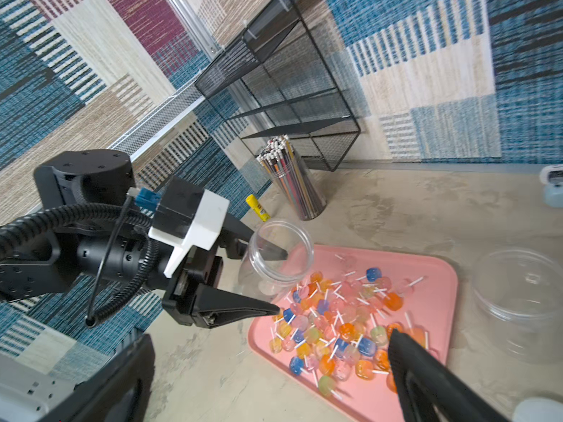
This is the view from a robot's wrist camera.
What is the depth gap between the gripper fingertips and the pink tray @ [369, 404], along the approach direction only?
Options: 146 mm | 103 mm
103 mm
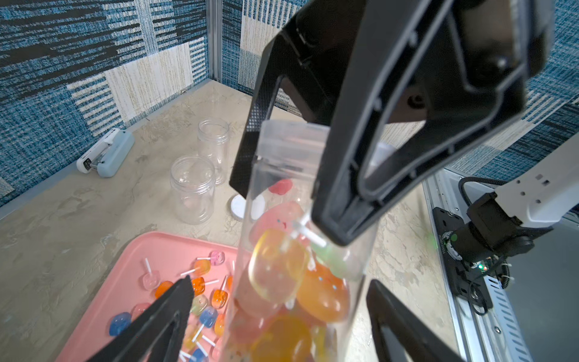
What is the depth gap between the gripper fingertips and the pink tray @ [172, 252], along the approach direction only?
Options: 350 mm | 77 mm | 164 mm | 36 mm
164 mm
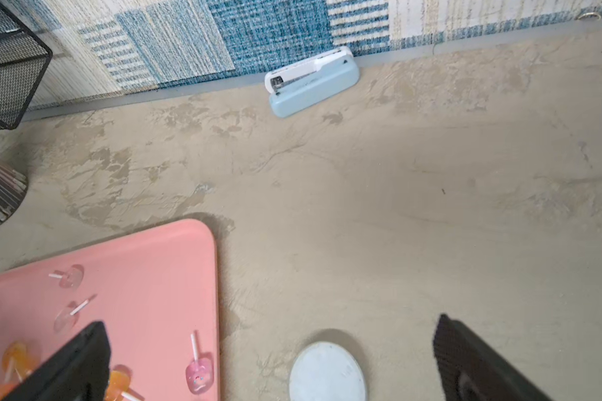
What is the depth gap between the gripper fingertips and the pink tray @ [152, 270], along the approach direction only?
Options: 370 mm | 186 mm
186 mm
